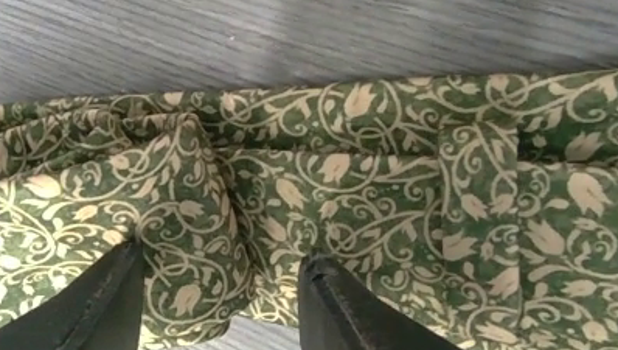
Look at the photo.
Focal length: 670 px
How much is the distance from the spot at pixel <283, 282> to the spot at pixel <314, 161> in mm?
~33 mm
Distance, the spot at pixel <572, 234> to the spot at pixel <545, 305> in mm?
~15 mm
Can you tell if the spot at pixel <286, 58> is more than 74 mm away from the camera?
Yes
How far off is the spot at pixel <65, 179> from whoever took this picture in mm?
~132 mm
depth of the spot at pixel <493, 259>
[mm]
~128 mm
